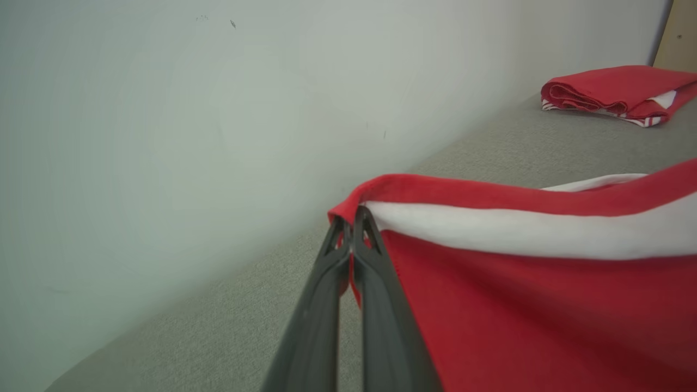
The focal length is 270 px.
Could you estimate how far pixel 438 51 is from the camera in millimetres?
515

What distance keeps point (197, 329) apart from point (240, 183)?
8.91 inches

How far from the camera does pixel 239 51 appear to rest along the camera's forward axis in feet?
1.16

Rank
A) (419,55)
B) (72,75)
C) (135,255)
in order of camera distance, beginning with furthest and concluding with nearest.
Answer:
(419,55) → (135,255) → (72,75)

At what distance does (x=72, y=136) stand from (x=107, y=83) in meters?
0.08

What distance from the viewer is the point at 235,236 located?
43.7 cm

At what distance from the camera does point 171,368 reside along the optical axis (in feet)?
0.72

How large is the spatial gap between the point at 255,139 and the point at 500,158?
363mm

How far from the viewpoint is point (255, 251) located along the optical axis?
0.46 m

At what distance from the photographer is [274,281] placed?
0.918ft

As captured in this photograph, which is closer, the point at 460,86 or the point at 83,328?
the point at 83,328

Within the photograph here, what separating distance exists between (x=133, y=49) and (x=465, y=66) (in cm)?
58.4

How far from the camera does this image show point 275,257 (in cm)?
32.2

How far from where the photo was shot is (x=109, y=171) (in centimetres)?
32.3

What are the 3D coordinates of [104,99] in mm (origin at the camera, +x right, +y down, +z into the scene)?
(-284, -128, 298)

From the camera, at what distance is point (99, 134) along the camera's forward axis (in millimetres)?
306

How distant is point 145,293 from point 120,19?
36.7 centimetres

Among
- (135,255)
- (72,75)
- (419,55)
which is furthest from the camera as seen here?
(419,55)

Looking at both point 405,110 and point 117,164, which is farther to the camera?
point 405,110

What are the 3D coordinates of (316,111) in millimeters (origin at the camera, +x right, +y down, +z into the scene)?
(-49, -160, 436)

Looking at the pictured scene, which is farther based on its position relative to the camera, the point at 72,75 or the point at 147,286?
the point at 147,286

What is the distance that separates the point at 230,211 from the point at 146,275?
15.2 cm

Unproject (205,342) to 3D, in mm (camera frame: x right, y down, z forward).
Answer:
(-126, 121, 234)
